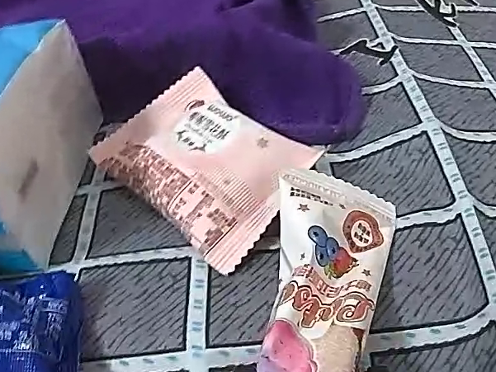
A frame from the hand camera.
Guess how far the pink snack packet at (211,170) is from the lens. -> 157 mm
